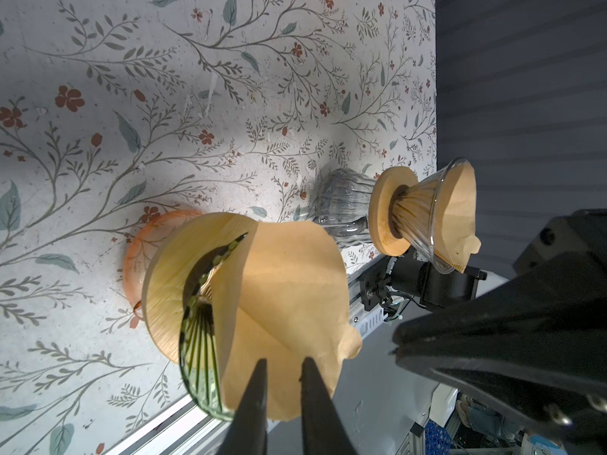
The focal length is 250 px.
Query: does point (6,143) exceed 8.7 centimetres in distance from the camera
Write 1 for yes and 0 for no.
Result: 1
